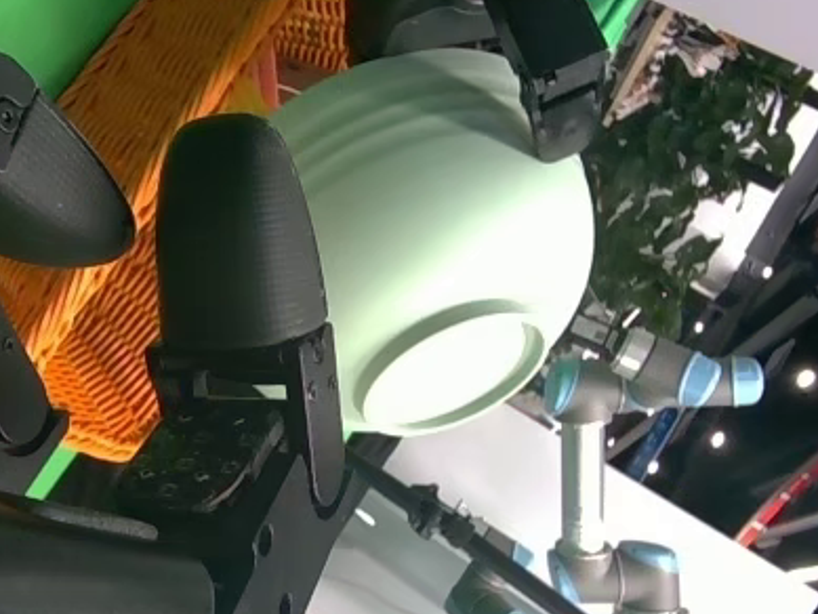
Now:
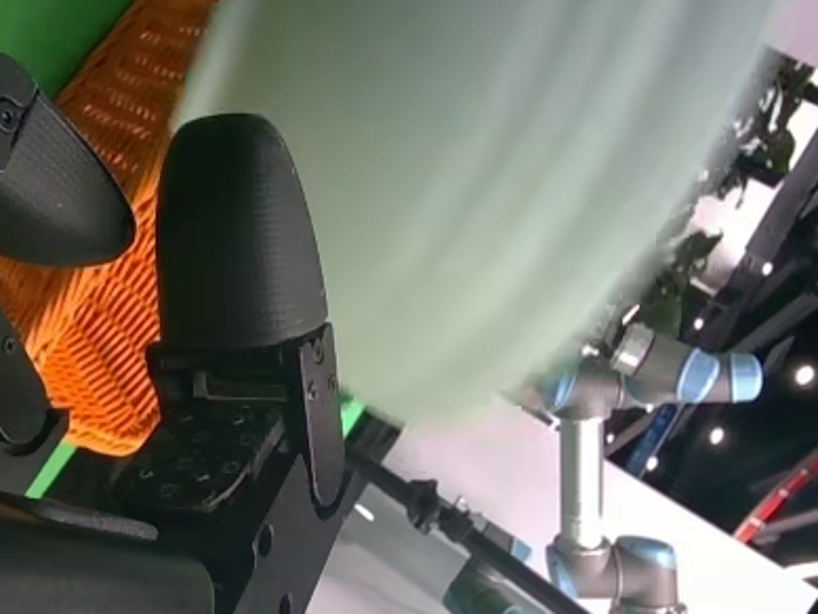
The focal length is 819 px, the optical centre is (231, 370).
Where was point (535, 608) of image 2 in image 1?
[537, 613]
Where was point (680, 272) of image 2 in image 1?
[680, 276]
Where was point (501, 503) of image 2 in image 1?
[502, 508]
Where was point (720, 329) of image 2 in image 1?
[721, 332]
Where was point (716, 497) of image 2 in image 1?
[717, 501]
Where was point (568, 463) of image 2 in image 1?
[569, 467]
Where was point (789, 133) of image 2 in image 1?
[789, 137]
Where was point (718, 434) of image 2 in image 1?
[719, 438]
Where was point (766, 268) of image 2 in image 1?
[766, 271]
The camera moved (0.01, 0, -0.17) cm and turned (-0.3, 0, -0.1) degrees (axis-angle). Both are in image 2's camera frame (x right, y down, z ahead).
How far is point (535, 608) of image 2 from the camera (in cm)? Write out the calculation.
Same point in image 1: (537, 613)
Lens distortion: small
Corrected for the turn = (537, 613) rotated by (0.3, 0, 0.1) degrees = (536, 609)
Disparity in x = 536 - 535 = 1 px, too small to triangulate
Depth by eye ≈ 137.1 cm
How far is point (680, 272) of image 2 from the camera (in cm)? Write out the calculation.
Same point in image 1: (680, 276)
Lens distortion: small
Corrected for the turn = (680, 276) rotated by (0.3, 0, 0.1) degrees = (680, 272)
Disparity in x = 680 - 680 = 0 px, too small to triangulate
Depth by eye ≈ 406.6 cm
